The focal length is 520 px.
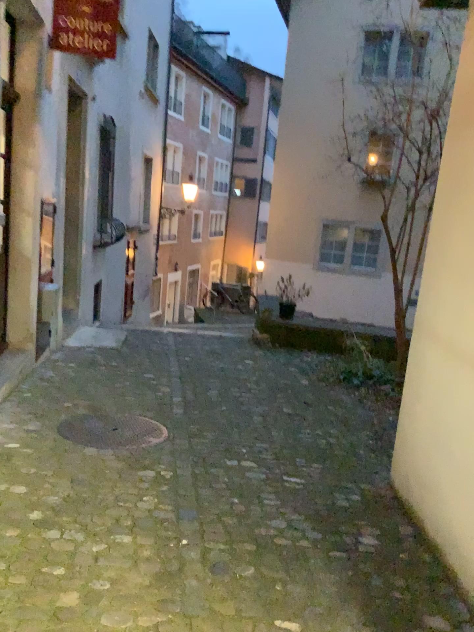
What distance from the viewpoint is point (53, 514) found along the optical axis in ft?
7.81

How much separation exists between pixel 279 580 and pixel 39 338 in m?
3.49

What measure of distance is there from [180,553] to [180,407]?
6.74 ft

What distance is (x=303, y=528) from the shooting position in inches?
99.2

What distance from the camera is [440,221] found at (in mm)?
2512

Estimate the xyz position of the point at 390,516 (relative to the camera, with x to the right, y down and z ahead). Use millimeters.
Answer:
(810, 1057, 2776)

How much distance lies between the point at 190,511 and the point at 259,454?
90cm

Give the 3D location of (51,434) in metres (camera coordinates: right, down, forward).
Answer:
(-1.14, 0.73, 3.24)

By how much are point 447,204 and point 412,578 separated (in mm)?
1635

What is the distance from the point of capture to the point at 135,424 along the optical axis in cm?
360

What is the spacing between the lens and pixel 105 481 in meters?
2.74

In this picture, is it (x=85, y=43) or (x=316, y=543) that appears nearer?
(x=316, y=543)

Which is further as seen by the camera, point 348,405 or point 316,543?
point 348,405

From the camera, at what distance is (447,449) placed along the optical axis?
7.67ft

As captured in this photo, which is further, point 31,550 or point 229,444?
point 229,444

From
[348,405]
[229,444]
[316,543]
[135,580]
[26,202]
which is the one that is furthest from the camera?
[348,405]

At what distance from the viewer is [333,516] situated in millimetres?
2703

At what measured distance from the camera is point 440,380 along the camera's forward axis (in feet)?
8.11

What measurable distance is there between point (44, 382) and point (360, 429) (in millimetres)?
2544

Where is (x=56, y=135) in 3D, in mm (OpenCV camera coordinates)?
(-1664, -1665, 4800)

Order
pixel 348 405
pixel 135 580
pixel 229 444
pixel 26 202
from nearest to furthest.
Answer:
pixel 135 580 → pixel 229 444 → pixel 26 202 → pixel 348 405

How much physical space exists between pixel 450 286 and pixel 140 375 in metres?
3.05

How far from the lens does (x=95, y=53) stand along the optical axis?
3756 mm
